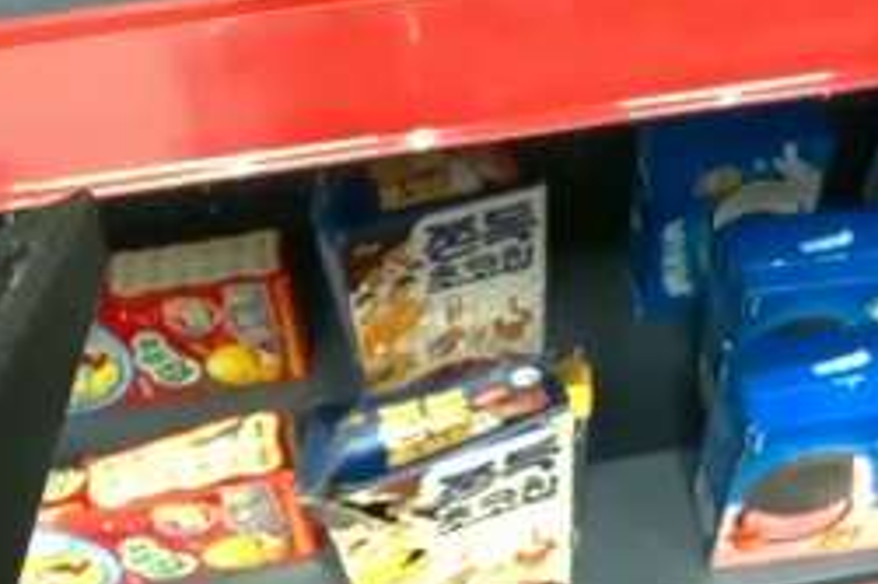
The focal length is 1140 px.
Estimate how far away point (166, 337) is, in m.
0.59
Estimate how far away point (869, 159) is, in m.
0.67
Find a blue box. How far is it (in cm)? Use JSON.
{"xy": [736, 162], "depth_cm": 58.1}
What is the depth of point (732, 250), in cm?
54.6
